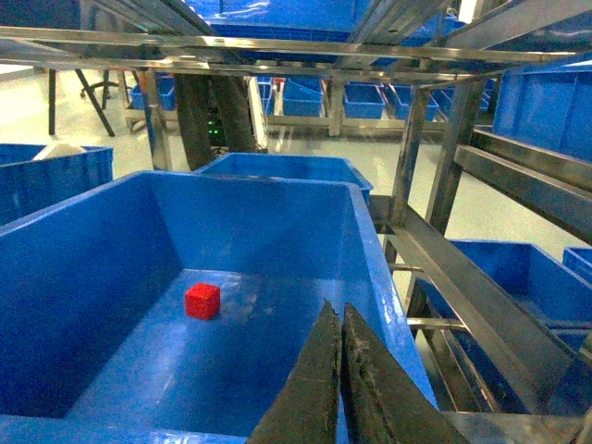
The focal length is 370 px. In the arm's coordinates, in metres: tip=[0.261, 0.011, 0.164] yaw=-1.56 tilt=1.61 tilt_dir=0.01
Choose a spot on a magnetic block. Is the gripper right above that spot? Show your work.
Magnetic block: at (203, 301)
Going straight down, the gripper lands: below the picture
Offset right in the picture ≈ -0.141 m
Offset up in the picture ≈ 0.316 m
Picture right, in the arm's axes = (cos(yaw), sin(yaw)) = (cos(-1.56), sin(-1.56)) = (0.011, -1.000)
Picture up, in the arm's axes = (-sin(yaw), cos(yaw)) = (1.000, 0.011)
Move = offset right × picture right + offset up × picture up = -0.141 × (0.011, -1.000) + 0.316 × (1.000, 0.011) = (0.314, 0.144) m
New position = tip + move = (0.261, 0.011) + (0.314, 0.144) = (0.575, 0.155) m
Length of the move = √(0.314² + 0.144²) = 0.345 m
Lined up (within 0.02 m)? 0.345 ≥ 0.02, so no
